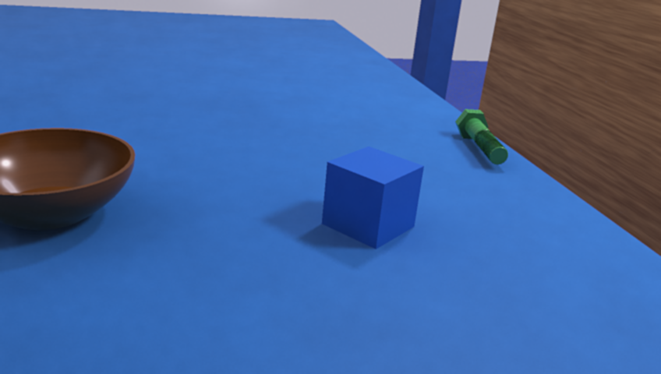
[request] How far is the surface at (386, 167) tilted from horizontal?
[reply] around 0 deg
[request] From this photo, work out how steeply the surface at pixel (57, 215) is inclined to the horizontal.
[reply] around 53 deg
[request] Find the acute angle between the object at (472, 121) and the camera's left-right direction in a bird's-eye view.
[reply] around 86 deg
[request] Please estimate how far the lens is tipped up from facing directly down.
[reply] around 66 deg
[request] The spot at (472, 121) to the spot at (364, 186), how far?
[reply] around 22.9 centimetres
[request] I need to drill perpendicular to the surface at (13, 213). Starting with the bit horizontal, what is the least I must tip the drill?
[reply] around 30 deg
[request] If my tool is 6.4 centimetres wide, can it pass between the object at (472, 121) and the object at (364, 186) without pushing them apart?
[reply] yes
